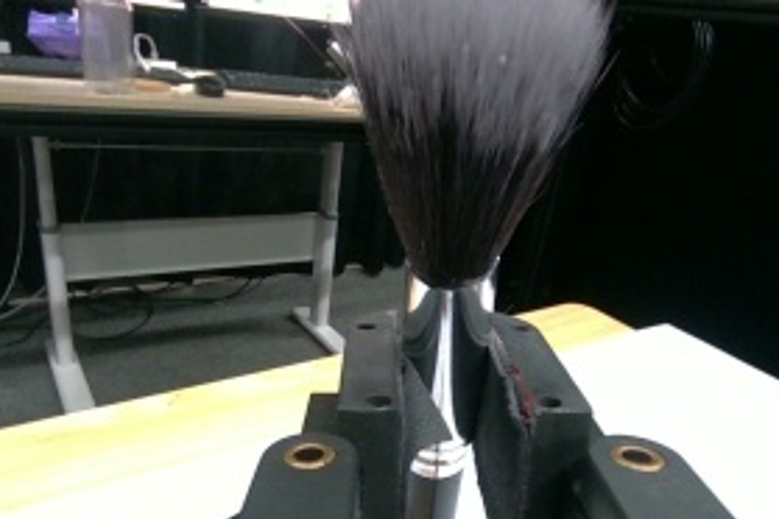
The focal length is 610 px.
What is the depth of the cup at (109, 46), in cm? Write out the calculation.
Actual size ≈ 7.4 cm
Opposite edges: (81, 48), (128, 46)
Apparent size = √((128 − 81)² + (48 − 46)²) = 47 px
Distance = focal length × actual size / apparent size = 610 × 7.4 / 47 = 96.0 cm
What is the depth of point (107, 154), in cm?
144.4
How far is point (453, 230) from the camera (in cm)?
8.1
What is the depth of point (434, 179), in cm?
7.7
